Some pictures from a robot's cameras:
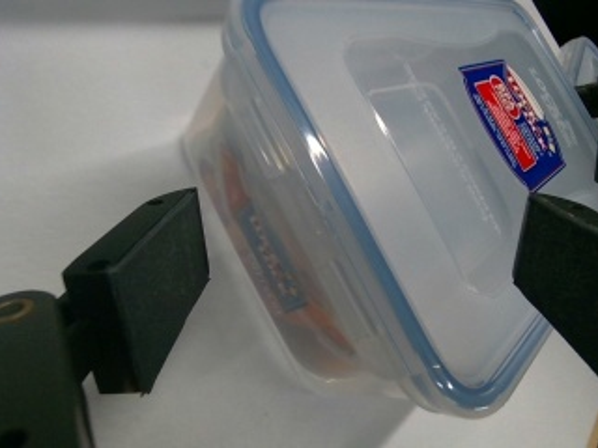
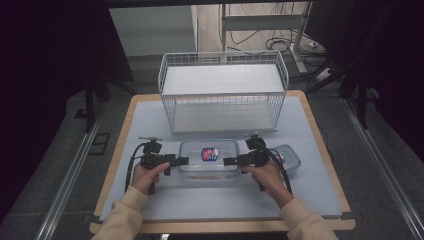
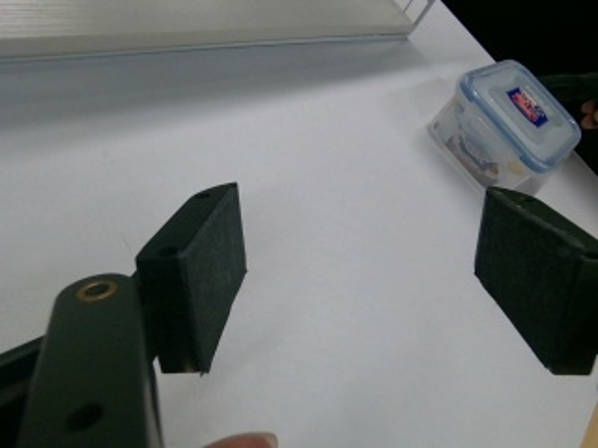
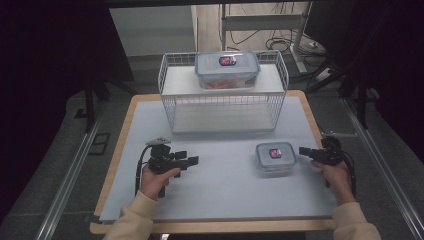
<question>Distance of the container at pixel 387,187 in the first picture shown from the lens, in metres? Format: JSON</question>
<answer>{"answer_m": 0.100}</answer>
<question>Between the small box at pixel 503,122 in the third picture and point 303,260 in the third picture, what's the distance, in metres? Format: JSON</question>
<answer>{"answer_m": 0.178}</answer>
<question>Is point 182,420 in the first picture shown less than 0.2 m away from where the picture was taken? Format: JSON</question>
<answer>{"answer": true}</answer>
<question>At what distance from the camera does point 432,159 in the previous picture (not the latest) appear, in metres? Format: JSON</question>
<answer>{"answer_m": 0.302}</answer>
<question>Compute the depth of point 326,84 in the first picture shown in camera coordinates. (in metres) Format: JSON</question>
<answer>{"answer_m": 0.102}</answer>
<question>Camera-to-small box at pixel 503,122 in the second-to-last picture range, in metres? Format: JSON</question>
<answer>{"answer_m": 0.270}</answer>
